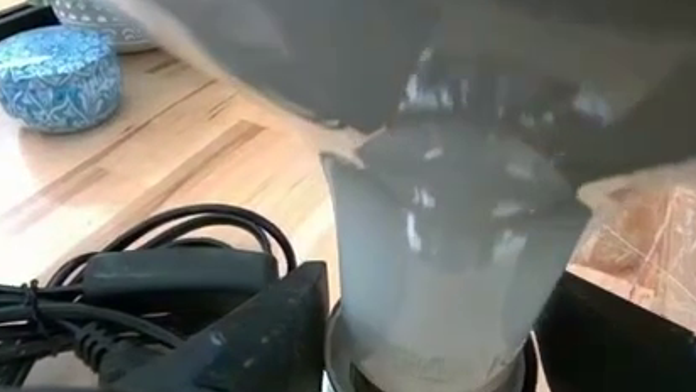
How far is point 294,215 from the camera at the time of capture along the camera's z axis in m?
0.249

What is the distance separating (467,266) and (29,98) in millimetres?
280

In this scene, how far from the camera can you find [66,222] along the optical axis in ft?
0.802

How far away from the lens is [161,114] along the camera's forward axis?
31.6cm

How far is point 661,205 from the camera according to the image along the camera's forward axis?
0.256 m

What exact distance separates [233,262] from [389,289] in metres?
0.118

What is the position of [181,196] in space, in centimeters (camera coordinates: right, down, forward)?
(-7.8, 0.0, 25.9)

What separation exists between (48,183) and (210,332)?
22.9 centimetres

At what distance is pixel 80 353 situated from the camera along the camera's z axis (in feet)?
0.549

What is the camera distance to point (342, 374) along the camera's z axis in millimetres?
92

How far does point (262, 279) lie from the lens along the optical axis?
0.592 feet

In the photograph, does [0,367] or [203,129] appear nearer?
[0,367]

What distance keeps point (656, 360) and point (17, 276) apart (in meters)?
0.230

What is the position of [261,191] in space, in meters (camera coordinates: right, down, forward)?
(-0.041, -0.002, 0.262)

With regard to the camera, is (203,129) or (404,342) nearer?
(404,342)

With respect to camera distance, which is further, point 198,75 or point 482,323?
point 198,75

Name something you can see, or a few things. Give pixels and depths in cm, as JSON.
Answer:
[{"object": "lightbulb", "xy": [440, 274], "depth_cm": 6.8}]

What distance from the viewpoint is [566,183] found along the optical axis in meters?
0.057
